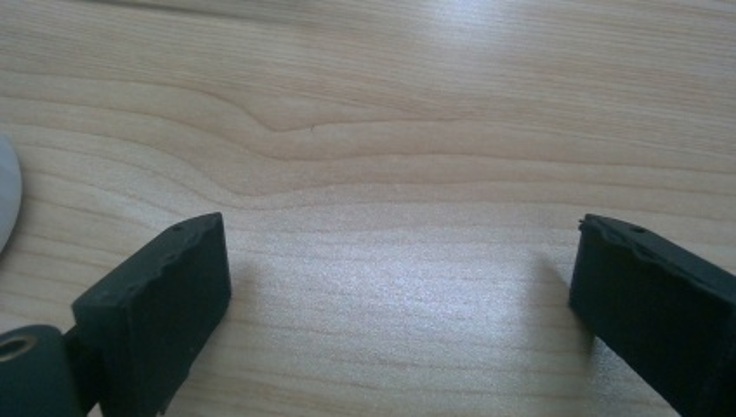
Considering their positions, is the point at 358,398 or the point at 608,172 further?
the point at 608,172

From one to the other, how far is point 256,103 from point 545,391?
12.0 cm

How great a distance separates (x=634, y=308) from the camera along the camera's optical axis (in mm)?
70

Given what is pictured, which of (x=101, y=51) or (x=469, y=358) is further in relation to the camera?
(x=101, y=51)

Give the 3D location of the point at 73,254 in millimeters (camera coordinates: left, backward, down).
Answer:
(82, -104, 13)

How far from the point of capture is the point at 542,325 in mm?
96

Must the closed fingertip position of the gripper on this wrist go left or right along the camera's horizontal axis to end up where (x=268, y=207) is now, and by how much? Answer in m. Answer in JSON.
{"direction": "left", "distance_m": 0.038}

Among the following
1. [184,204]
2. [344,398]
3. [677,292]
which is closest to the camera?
[677,292]

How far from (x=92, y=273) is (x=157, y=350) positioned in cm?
5.7

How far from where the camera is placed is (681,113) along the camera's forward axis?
0.417 feet

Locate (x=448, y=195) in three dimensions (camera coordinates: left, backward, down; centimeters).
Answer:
(-2.4, -11.3, -0.4)

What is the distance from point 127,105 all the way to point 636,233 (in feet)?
0.498

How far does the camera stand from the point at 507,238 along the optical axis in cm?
10.6

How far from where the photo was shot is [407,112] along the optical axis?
0.418 feet

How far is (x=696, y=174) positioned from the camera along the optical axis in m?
0.116

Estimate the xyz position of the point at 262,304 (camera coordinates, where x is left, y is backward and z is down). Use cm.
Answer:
(2.7, -9.8, 2.5)

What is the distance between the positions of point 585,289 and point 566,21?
0.387 ft

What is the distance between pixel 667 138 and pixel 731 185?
0.022 metres

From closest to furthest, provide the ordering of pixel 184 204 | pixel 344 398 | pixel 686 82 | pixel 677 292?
pixel 677 292 → pixel 344 398 → pixel 184 204 → pixel 686 82

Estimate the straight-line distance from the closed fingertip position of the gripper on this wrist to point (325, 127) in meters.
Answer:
0.042

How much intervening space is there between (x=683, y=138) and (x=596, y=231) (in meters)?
0.078

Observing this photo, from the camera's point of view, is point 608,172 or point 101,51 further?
point 101,51

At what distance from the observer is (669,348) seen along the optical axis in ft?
0.208

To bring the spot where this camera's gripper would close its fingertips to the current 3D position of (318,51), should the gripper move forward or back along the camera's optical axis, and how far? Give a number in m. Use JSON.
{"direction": "forward", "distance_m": 0.028}

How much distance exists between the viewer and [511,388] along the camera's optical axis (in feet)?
0.292

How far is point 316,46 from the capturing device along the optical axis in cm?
14.2

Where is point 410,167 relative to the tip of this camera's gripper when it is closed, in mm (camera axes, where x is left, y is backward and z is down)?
(-5, -5, -19)
